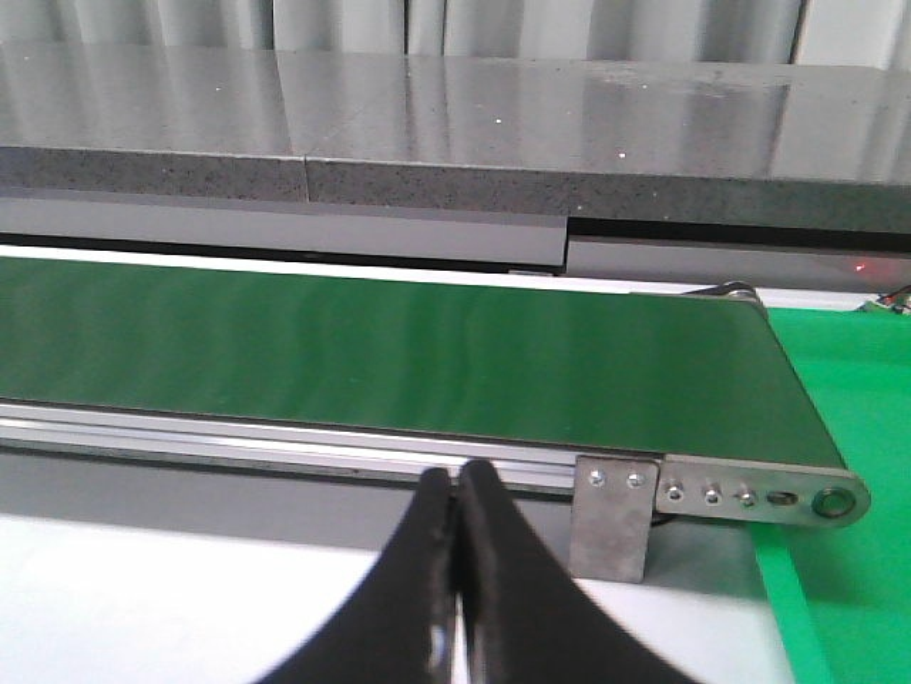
What's the actual width across the metal bracket at (615, 488)? I need it in cm.
Roughly 3.3 cm.
